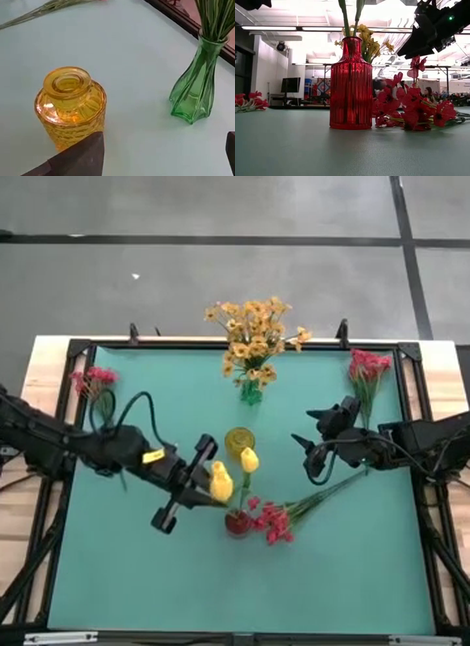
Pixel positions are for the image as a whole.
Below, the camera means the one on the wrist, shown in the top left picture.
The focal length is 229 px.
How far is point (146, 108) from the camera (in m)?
0.342
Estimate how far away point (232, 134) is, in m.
0.104
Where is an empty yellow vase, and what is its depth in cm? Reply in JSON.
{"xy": [70, 105], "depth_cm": 21.6}
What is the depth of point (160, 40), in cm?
46.9
